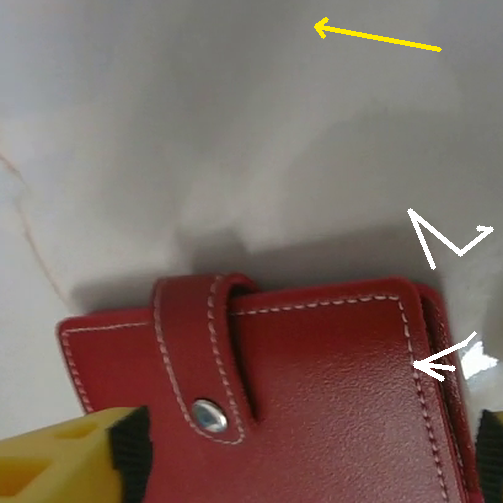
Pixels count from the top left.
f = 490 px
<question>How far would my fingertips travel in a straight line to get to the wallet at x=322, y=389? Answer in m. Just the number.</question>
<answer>0.013</answer>
